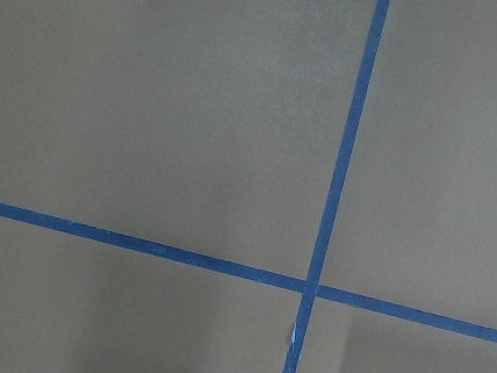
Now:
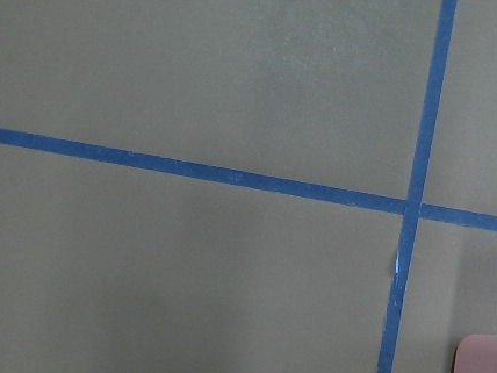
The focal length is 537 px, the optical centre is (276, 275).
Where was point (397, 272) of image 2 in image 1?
[293, 342]
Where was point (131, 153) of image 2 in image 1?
[71, 222]
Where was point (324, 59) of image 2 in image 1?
[245, 156]
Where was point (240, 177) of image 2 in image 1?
[164, 250]
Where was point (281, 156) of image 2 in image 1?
[201, 235]
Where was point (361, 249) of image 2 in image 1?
[264, 320]
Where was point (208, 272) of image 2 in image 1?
[128, 331]
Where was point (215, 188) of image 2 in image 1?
[141, 258]
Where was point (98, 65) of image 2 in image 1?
[48, 144]
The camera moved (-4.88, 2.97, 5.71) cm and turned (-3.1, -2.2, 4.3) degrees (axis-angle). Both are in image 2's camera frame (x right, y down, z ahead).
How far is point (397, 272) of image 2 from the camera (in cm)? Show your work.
Same point in image 1: (293, 342)
Lens distortion: small
Without the rotation = (293, 342) rotated by (3.1, 2.2, -4.3) degrees = (317, 311)
Shift in x = 317 − 397 = -80 px
Pixels from centre = 317 − 276 = 41 px
Depth = (focal length × move right − pixels from centre × move ahead) ÷ shift = (537 × (-4.88) − 41 × 5.71) ÷ (-80) = (-2620.56 − 234.11) ÷ (-80) = -2854.67 ÷ (-80) = 35.7 cm
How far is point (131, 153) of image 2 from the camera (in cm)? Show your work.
Same point in image 1: (71, 222)
Lens distortion: small
Without the rotation = (71, 222) rotated by (3.1, 2.2, -4.3) degrees = (89, 208)
Shift in y = 208 − 153 = 55 px
Pixels from centre = 208 − 275 = -67 px
Depth = (focal length × move down − pixels from centre × move ahead) ÷ shift = (537 × 2.97 − (-67) × 5.71) ÷ 55 = (1594.89 − (-382.57)) ÷ 55 = 1977.46 ÷ 55 = 36.0 cm
